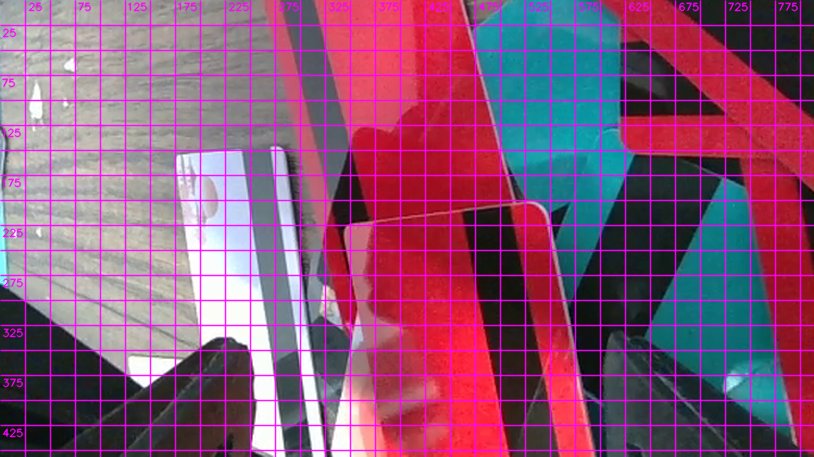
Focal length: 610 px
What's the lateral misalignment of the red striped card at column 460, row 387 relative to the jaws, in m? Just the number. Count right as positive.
0.006
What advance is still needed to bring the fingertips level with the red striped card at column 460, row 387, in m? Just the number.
0.010
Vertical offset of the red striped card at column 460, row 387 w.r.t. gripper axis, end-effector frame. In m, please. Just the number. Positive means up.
-0.013
